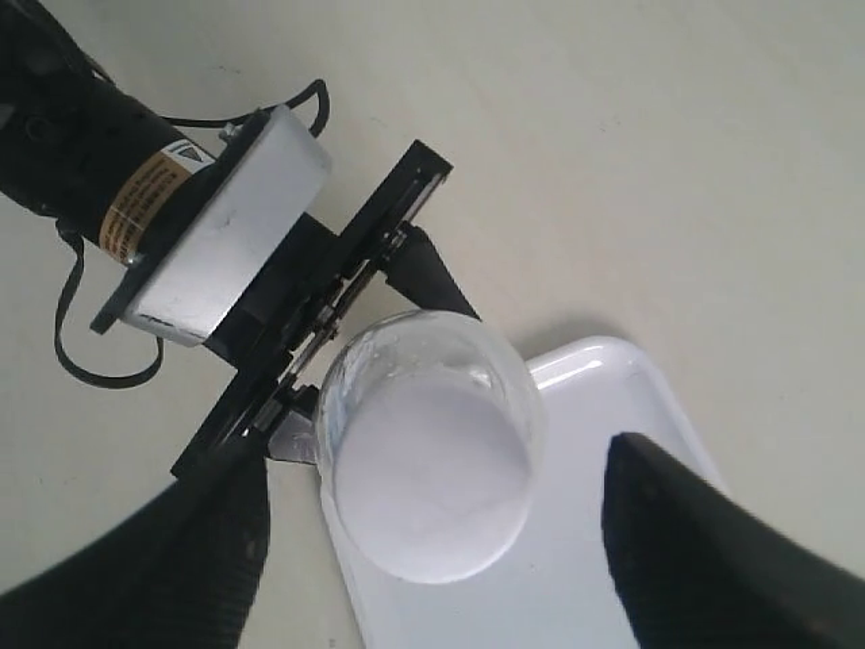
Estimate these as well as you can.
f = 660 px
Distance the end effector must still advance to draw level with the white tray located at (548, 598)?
Still 15.8cm.
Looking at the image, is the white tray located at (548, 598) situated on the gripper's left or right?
Right!
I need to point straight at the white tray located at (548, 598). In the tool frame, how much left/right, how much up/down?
Shift 5.8cm to the right and 18.1cm down.
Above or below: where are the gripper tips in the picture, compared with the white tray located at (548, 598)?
The gripper tips appear above the white tray located at (548, 598) in the picture.
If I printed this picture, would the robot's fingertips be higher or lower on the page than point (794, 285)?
In the picture, the robot's fingertips appear lower than point (794, 285).
